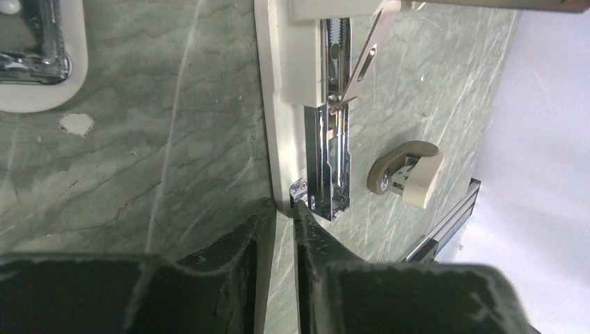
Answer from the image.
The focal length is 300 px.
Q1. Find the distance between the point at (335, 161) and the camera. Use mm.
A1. 130

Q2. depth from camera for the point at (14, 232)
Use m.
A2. 0.082

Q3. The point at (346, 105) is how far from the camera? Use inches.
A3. 4.9

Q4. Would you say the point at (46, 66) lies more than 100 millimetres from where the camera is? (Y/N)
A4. N

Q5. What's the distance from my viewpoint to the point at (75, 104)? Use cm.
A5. 8.2

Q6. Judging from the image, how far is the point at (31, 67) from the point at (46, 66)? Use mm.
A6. 3

